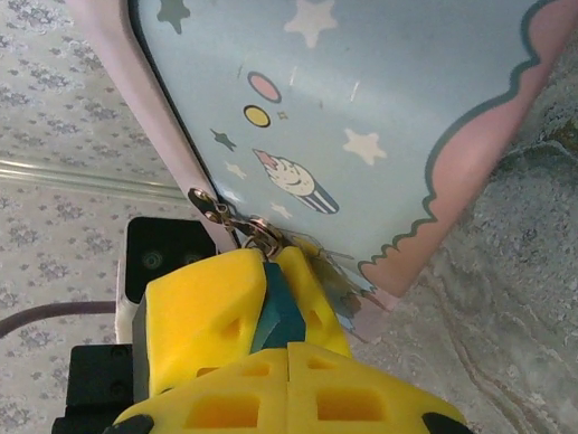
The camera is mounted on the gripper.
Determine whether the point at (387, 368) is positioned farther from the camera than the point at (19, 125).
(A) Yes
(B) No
B
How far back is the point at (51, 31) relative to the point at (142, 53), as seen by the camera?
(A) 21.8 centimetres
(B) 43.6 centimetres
B
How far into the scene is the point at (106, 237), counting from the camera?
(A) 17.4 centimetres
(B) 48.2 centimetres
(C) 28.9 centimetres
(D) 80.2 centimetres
D
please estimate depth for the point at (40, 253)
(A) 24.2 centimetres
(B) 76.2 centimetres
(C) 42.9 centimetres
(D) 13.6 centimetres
B
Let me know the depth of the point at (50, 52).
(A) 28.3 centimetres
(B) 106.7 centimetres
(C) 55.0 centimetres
C
